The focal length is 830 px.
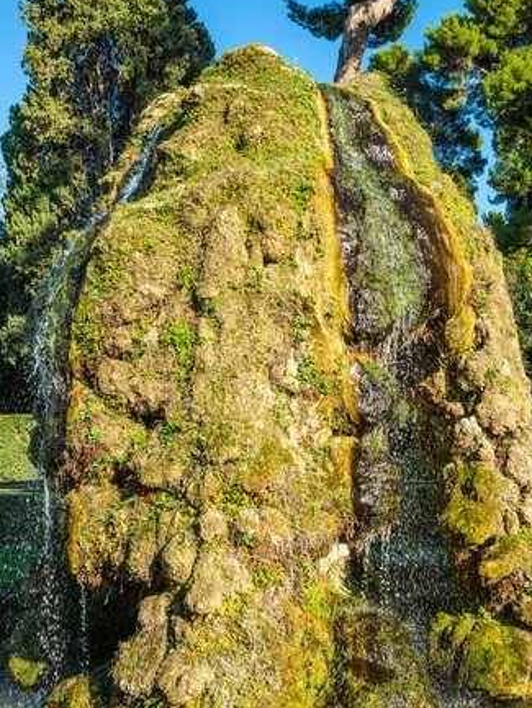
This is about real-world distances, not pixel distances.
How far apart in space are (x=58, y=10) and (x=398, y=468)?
25107 mm

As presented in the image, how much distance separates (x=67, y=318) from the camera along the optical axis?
316 inches

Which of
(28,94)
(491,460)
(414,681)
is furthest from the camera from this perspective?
(28,94)

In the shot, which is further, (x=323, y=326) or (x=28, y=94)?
(x=28, y=94)

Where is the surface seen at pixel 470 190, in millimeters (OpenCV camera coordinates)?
(7531, -6027, 30154)

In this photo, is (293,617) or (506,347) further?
(506,347)

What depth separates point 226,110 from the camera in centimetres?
879

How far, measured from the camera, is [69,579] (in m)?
7.92

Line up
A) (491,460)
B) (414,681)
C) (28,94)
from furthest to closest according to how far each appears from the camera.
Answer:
(28,94)
(491,460)
(414,681)

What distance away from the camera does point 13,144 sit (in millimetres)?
30473

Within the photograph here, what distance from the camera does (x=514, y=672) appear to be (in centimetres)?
759

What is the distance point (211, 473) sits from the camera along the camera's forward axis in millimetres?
6924

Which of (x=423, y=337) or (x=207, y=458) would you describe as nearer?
(x=207, y=458)

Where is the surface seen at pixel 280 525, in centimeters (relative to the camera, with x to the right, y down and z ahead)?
(12, 141, 686)

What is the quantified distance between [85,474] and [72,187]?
72.8 feet

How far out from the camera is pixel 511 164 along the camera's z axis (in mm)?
28162

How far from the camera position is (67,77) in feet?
91.2

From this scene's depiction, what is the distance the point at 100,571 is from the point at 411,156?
5.79 m

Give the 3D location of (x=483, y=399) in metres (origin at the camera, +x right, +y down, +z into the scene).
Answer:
(2.27, 0.48, 8.56)

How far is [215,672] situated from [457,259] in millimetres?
4770

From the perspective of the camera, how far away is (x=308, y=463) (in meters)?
7.23

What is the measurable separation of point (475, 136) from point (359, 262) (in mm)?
23977

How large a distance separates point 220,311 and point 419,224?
2512 mm
